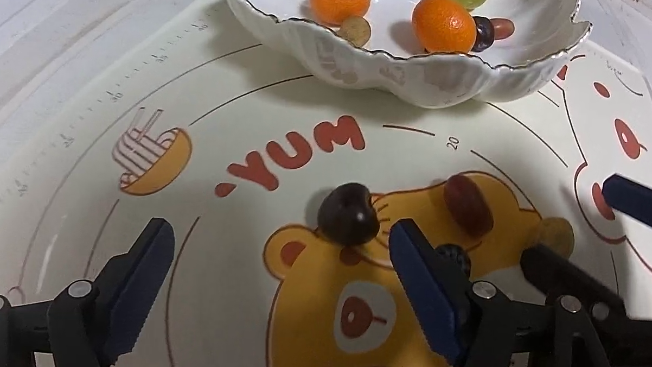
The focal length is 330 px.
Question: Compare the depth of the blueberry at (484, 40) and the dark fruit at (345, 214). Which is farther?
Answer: the blueberry

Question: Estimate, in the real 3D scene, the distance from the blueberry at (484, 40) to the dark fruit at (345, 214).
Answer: 18 cm

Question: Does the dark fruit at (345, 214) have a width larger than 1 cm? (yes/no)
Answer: yes

